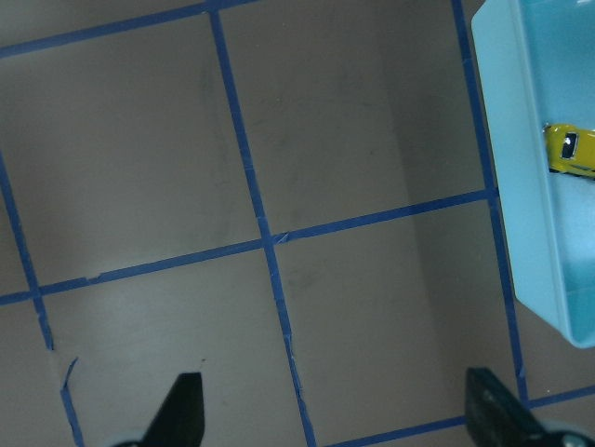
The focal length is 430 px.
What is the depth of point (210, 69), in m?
0.428
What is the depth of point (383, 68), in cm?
43.4
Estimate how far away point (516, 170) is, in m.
0.406
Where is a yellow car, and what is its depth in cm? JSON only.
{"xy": [569, 143], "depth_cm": 41.8}
